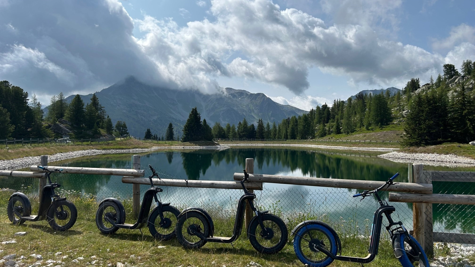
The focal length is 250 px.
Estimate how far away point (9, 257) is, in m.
4.707
